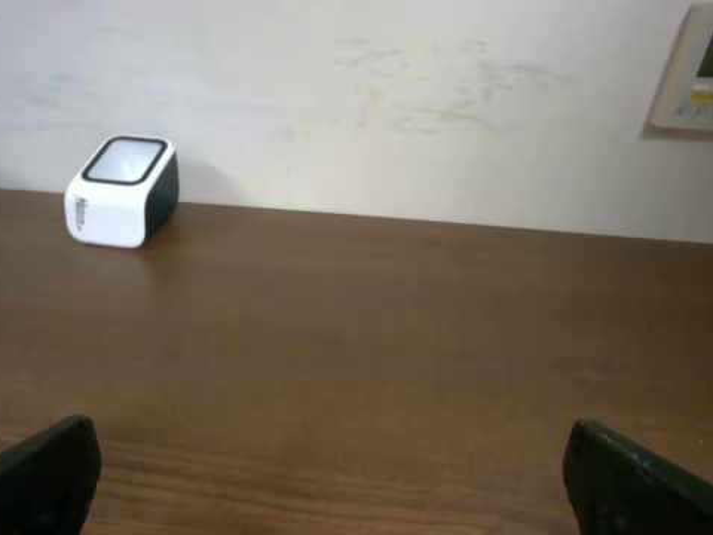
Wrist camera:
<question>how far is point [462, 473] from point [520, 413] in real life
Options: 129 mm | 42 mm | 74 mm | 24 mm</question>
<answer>74 mm</answer>
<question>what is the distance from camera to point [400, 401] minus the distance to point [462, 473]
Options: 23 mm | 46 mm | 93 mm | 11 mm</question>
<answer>46 mm</answer>
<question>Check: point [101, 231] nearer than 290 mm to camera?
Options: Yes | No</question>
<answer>No</answer>
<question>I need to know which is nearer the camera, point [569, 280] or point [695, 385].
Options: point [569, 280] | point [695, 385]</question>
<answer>point [695, 385]</answer>
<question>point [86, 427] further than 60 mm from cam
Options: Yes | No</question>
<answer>Yes</answer>
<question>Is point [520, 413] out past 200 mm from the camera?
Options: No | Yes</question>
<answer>Yes</answer>
